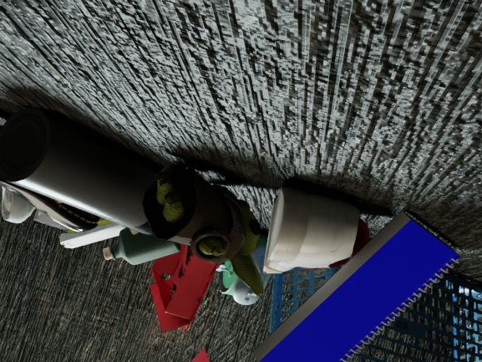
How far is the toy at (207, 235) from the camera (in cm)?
86.1
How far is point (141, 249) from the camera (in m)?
1.319
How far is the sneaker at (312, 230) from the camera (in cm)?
84.7
